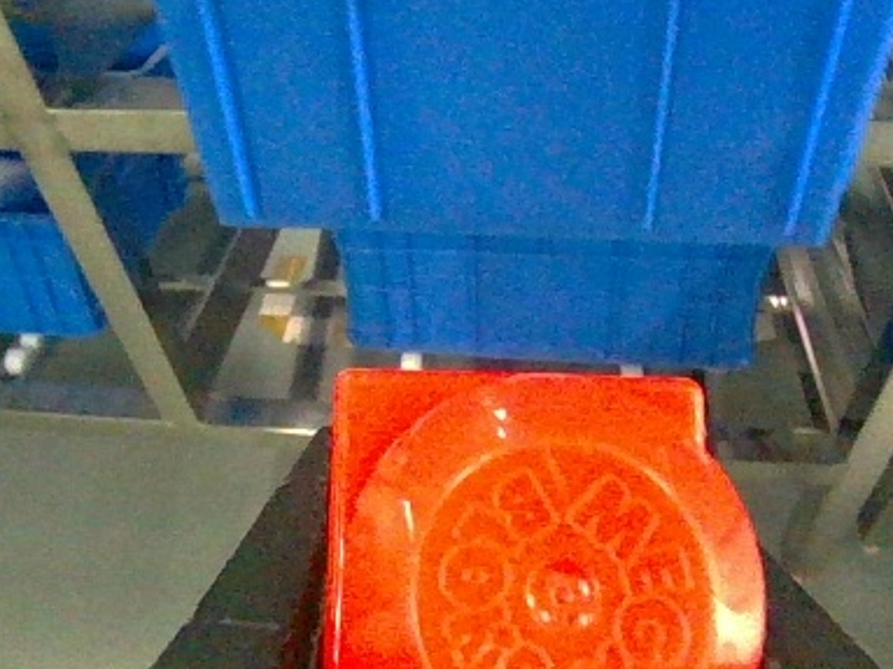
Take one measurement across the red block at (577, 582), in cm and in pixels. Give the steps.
Physical span ~ 3.2 cm
Edges: (329, 576), (765, 587)
Span in pixels = sqrt((765 - 329)**2 + (587 - 576)**2) = 436 px
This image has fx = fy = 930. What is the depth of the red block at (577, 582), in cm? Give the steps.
Depth = focal length * physical span / span in pixels = 930 * 3.2 / 436 = 6.8 cm
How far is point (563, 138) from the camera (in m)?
0.427
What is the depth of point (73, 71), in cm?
67.4
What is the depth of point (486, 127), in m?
0.430
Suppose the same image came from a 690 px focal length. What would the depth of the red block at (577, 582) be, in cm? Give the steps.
Depth = focal length * physical span / span in pixels = 690 * 3.2 / 436 = 5.1 cm
